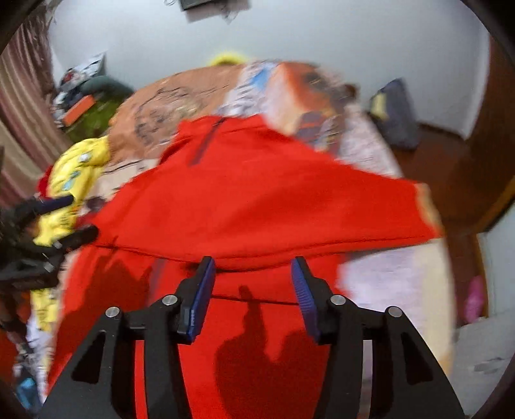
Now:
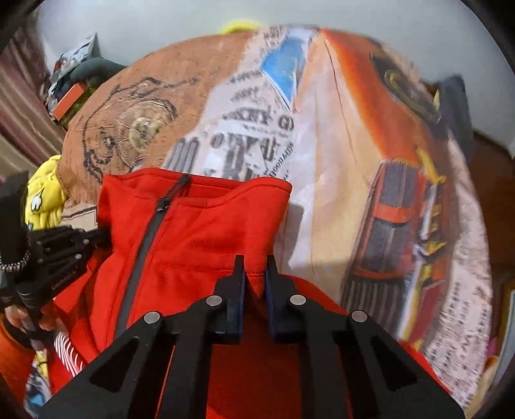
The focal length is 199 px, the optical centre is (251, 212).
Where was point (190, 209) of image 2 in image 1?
[232, 122]
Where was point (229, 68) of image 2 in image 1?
[236, 83]
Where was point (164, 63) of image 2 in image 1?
[192, 78]
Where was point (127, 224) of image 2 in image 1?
[201, 130]
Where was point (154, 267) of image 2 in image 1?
[220, 135]
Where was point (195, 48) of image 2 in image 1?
[211, 71]
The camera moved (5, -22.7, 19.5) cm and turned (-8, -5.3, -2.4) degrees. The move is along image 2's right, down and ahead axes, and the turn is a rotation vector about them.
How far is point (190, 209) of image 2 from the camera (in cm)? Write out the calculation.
In image 1: (232, 122)
Lens distortion: too large to triangulate
Depth ≈ 14.4 cm
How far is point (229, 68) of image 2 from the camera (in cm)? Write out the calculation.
In image 1: (236, 83)
Lens distortion: too large to triangulate
Depth ≈ 24.8 cm
